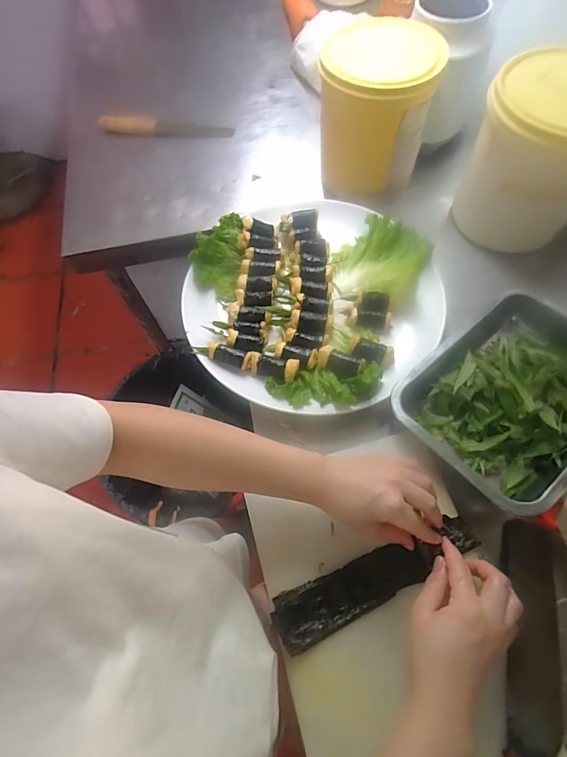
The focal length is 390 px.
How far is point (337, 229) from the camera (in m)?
0.503
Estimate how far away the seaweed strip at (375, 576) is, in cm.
39.7
